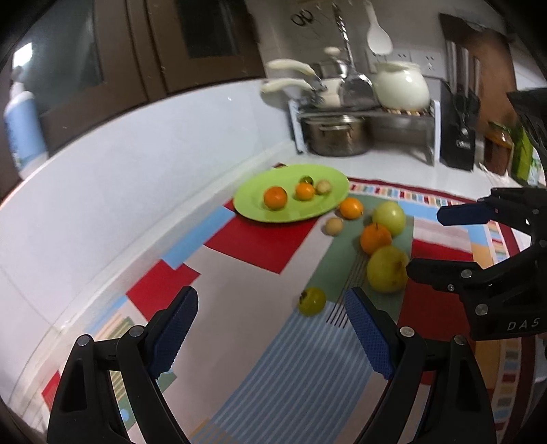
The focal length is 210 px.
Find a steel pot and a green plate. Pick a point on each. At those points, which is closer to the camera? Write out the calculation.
Steel pot: at (344, 134), depth ≈ 47.6 cm
Green plate: at (249, 205), depth ≈ 38.0 cm
Compare the depths: 38.0 < 47.6
Answer: green plate
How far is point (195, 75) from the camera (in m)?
0.354
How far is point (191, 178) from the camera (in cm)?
36.0
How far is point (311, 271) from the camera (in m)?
0.249
